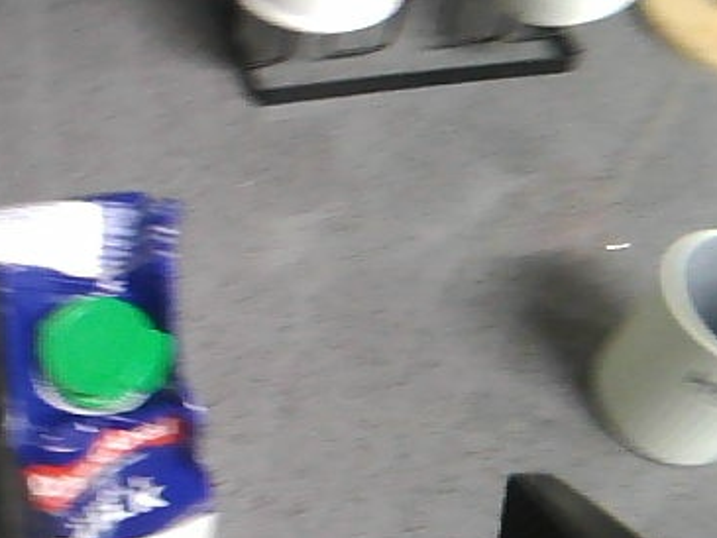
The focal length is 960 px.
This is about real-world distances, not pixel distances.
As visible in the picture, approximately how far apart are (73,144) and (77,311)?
1.001 ft

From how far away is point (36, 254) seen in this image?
276 mm

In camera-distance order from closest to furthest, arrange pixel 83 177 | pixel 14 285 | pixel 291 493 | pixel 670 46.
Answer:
pixel 14 285 < pixel 291 493 < pixel 83 177 < pixel 670 46

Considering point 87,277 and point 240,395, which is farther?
point 240,395

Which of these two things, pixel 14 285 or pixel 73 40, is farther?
pixel 73 40

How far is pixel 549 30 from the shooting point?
26.81 inches

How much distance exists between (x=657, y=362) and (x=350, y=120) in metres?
0.242

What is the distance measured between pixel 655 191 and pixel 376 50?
0.196 meters

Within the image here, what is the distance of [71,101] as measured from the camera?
57.3 centimetres

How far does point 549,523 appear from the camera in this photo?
10.1cm

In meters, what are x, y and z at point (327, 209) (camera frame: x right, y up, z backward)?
(-0.018, 0.035, -0.562)

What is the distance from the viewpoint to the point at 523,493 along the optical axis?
10.8 centimetres

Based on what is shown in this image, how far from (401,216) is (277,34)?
0.511 feet

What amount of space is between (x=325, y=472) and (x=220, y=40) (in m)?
0.305

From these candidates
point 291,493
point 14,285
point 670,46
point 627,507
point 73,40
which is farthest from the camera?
point 670,46

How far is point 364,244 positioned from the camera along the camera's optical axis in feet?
1.813

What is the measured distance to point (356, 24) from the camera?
1.799 feet

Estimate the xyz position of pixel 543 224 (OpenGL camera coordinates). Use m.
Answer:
(0.108, 0.026, -0.587)

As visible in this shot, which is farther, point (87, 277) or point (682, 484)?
point (682, 484)

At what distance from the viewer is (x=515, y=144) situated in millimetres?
622

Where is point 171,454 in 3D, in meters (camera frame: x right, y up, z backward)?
(-0.060, -0.060, -0.305)

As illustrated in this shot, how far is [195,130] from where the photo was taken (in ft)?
1.895

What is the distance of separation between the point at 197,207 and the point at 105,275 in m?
0.264
